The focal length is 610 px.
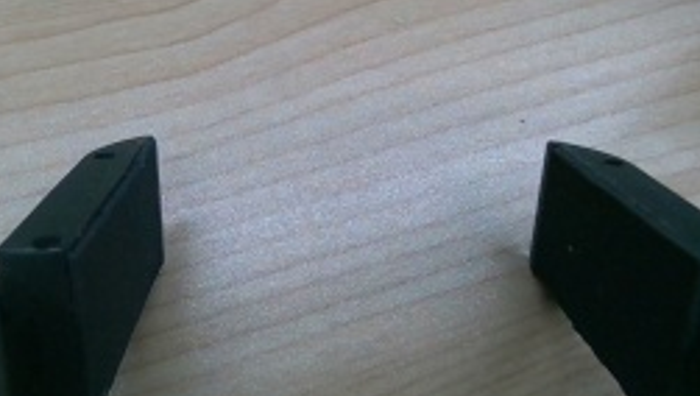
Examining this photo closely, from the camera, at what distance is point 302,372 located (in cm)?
10.4

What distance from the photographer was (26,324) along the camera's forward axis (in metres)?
0.065

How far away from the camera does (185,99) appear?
0.123 m

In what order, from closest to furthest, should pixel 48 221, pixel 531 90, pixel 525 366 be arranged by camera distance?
1. pixel 48 221
2. pixel 525 366
3. pixel 531 90

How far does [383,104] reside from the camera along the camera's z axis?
12.7 centimetres

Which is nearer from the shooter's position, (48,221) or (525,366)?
(48,221)

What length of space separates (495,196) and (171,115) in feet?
0.218

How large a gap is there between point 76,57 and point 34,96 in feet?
0.041

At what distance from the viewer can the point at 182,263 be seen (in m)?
0.109

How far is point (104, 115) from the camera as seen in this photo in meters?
0.119

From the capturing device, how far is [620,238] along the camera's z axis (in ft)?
0.252

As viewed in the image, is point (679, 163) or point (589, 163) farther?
point (679, 163)

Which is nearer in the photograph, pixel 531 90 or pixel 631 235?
pixel 631 235

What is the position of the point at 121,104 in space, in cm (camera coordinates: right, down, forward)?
(-4.7, -1.9, 12.1)

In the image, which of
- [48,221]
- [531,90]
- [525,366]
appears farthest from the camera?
[531,90]

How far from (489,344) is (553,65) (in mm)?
63

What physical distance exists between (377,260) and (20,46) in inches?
3.52

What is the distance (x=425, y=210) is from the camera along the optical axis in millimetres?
118

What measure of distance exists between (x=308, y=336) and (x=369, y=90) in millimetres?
52

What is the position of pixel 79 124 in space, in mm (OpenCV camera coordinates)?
(-55, -15, 118)

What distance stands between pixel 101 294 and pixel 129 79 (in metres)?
0.066

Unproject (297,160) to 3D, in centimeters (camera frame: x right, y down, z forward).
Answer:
(-1.1, -0.8, 12.0)

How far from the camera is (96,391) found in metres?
0.070
